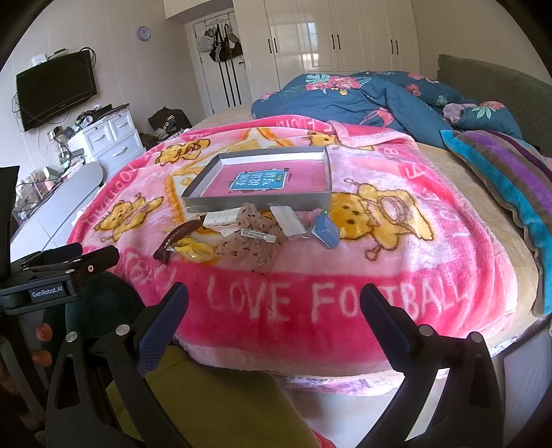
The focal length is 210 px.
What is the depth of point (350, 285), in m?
0.25
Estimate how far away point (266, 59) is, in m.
2.10
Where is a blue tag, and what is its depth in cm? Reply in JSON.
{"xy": [269, 179], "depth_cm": 47.7}
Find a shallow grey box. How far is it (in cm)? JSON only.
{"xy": [299, 201], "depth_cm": 37.1}
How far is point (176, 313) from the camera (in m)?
0.09
